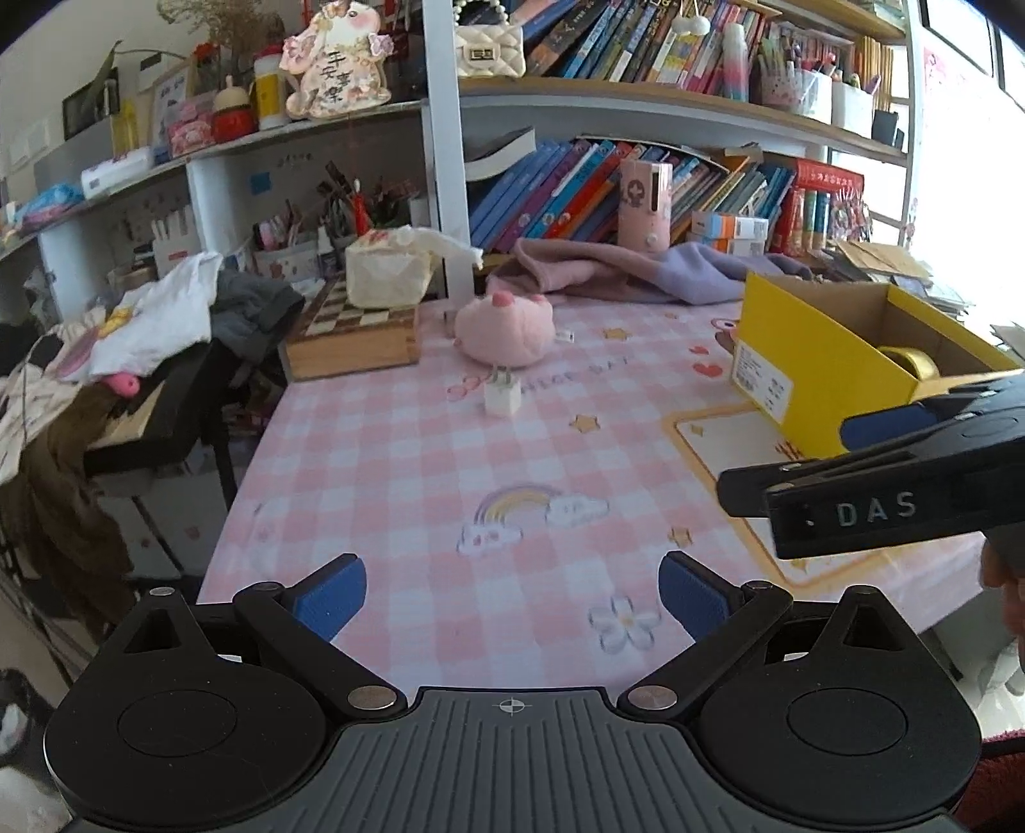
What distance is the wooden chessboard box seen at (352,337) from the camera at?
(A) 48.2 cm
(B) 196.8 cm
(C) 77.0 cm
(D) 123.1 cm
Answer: (A)
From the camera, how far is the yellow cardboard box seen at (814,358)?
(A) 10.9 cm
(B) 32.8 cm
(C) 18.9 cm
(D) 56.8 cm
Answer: (B)
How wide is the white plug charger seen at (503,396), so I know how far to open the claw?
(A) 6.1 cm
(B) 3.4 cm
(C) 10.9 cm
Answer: (B)
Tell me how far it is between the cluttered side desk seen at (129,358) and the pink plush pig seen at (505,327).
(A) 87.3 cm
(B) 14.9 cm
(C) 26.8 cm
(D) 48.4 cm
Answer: (D)
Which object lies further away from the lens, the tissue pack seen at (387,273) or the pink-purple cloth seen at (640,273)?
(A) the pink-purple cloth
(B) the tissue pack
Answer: (A)
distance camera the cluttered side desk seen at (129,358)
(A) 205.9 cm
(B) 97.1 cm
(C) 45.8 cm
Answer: (C)
